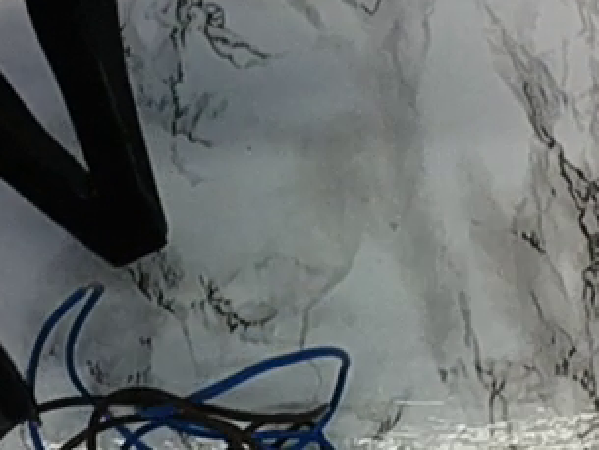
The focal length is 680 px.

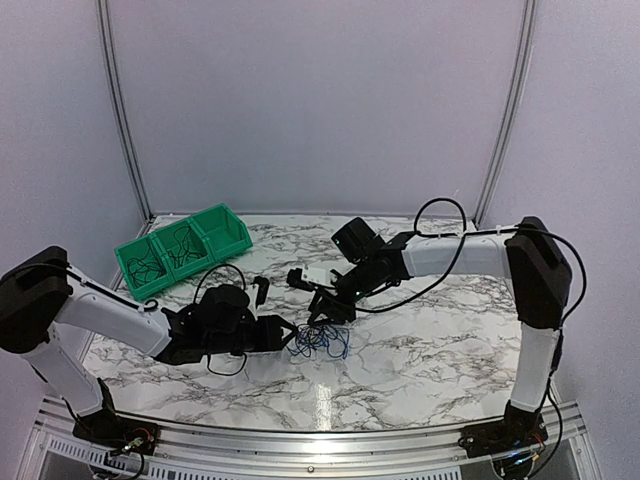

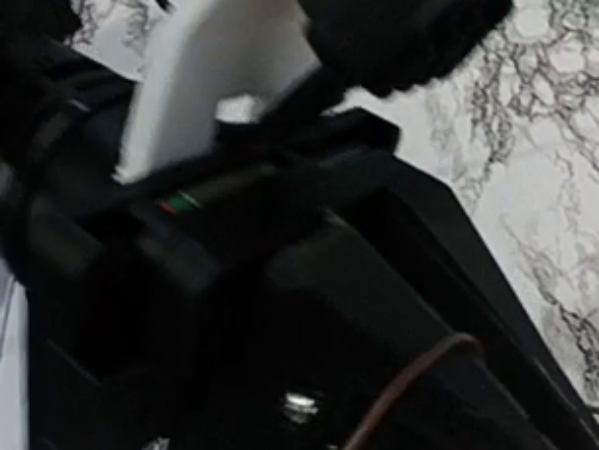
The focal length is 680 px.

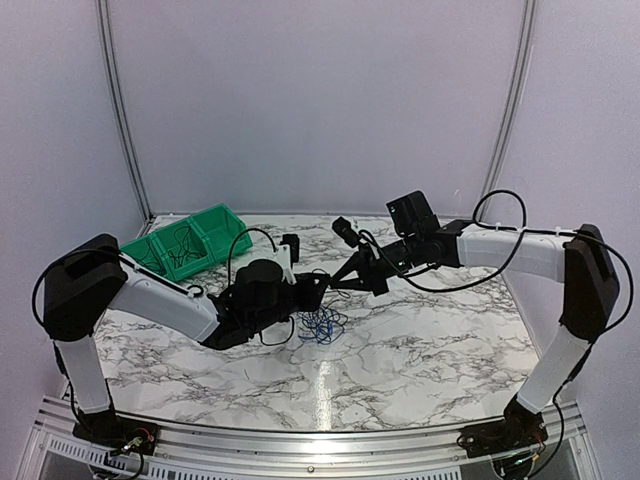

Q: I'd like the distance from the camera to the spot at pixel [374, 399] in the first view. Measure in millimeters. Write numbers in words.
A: one hundred sixty-six millimetres
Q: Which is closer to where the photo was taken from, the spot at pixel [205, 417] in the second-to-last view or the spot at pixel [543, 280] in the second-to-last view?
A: the spot at pixel [205, 417] in the second-to-last view
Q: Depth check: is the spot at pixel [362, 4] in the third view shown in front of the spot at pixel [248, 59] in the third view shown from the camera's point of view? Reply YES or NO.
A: YES
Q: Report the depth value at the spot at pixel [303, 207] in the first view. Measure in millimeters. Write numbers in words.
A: one hundred eighty-one millimetres
